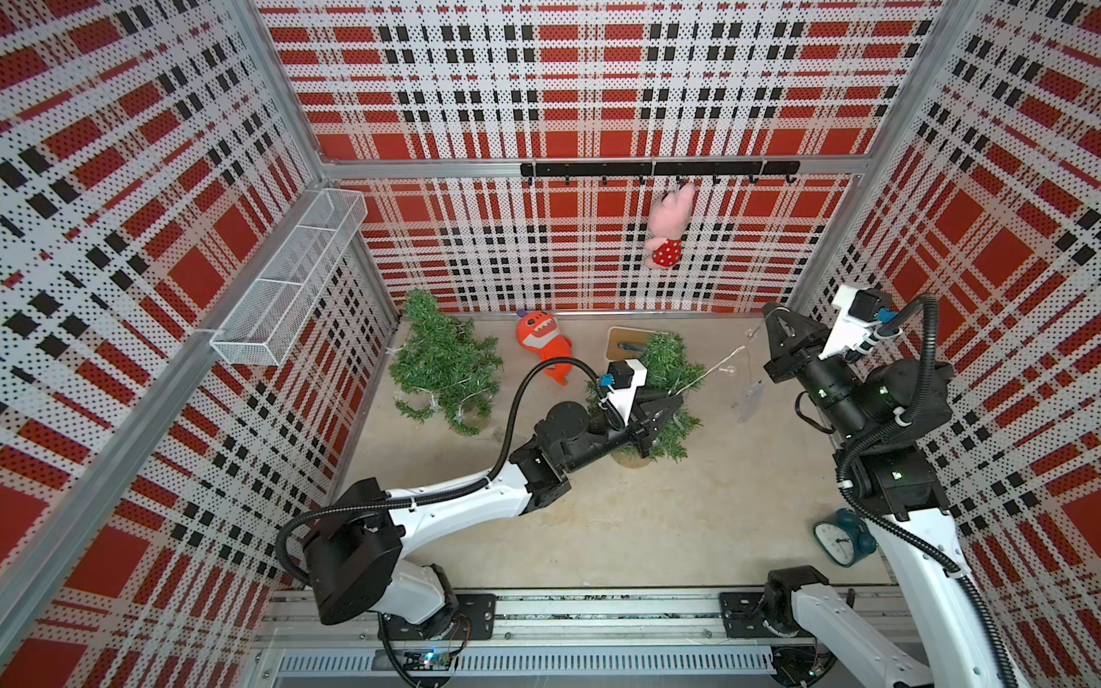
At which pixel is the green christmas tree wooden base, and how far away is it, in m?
(438, 345), 0.768 m
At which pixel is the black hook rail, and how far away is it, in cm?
(752, 168), 90.0 cm
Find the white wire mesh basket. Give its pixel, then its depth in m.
(328, 230), 0.791 m
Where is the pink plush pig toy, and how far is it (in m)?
(670, 216), 0.925 m
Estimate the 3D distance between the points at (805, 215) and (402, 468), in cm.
112.5
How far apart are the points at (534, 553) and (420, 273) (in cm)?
79.1
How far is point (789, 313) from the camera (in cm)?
55.5
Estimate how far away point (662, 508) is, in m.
0.88
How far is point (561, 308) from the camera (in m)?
1.31
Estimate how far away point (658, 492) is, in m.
0.90
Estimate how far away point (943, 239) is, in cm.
76.3
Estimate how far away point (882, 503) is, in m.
0.44
